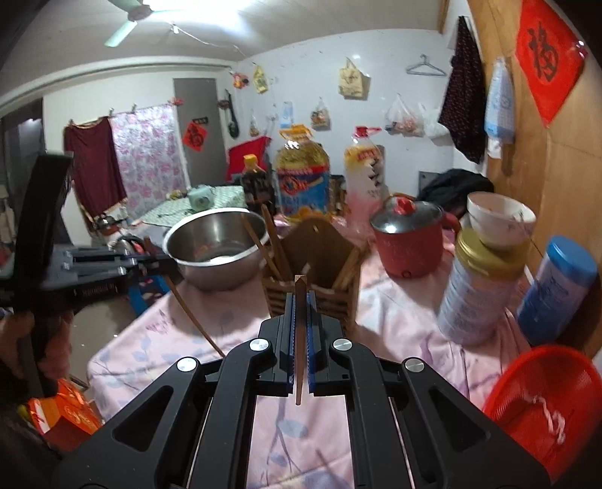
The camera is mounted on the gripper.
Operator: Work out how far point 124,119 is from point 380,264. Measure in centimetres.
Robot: Around 268.0 centimetres.
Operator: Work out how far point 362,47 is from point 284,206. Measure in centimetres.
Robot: Around 236.3 centimetres.
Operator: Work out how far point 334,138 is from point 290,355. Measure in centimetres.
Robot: Around 272.9 centimetres.
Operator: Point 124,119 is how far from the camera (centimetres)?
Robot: Around 164.5 centimetres.
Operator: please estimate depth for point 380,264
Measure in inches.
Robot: Around 21.3 inches.
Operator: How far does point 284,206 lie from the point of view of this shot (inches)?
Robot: Around 27.8 inches.
